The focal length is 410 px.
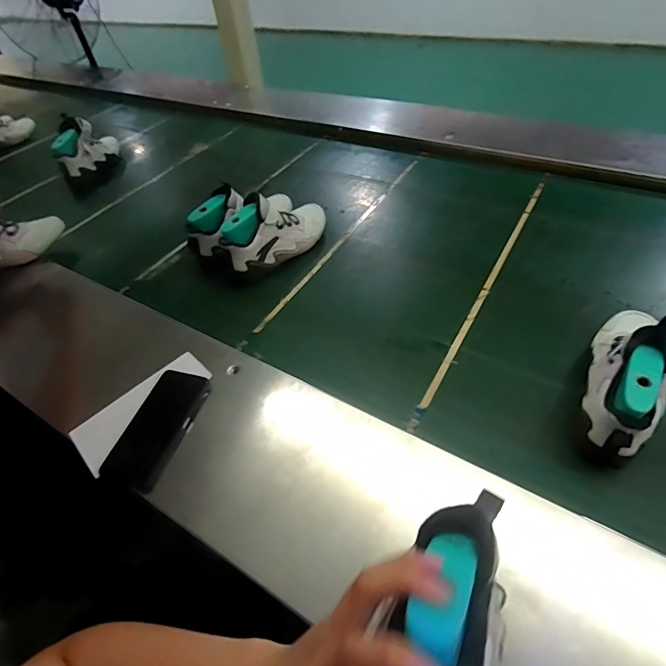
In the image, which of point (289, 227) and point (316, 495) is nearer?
point (316, 495)

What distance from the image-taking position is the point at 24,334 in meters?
0.935

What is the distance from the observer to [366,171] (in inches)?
41.04

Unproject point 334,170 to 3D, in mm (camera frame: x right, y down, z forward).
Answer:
(4, -417, 1044)

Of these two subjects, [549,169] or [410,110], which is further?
[410,110]

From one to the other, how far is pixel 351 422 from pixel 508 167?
781 mm

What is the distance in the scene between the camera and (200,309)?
736 mm

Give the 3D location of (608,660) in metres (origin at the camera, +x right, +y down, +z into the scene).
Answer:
(0.242, 0.288, 0.357)

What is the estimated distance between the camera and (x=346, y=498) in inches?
18.63

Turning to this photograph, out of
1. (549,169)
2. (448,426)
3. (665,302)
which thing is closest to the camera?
(448,426)

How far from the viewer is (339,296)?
74.1 centimetres

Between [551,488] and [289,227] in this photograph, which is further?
[289,227]

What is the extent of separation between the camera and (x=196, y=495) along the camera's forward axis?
1.607 ft

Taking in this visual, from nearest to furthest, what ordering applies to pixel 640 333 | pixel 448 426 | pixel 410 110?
pixel 640 333 → pixel 448 426 → pixel 410 110

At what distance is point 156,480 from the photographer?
50.9 centimetres

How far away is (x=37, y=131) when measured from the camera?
1430mm

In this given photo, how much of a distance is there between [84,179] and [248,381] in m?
0.934

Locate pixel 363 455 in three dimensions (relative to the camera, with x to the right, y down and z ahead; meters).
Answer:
(0.038, 0.152, 0.503)

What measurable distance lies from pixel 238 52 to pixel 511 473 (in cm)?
176.5

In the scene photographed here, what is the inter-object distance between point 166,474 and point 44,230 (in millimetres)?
671

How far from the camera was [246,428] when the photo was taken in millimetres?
541

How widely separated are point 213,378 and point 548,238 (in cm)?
66.3

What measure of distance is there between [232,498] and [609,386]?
1.519 ft
